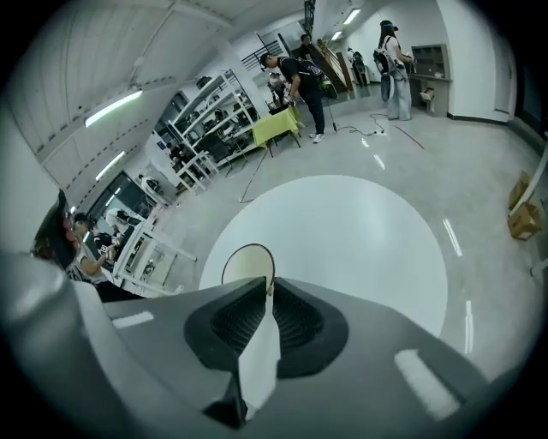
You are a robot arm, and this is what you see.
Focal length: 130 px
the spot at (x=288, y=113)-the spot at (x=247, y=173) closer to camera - the spot at (x=288, y=113)
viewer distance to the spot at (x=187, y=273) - 1.57 metres
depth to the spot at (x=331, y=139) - 1.91 metres
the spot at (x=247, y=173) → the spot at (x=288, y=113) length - 1.34 metres
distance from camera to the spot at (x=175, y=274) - 1.67 metres
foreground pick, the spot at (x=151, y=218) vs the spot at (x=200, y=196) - the spot at (x=200, y=196)
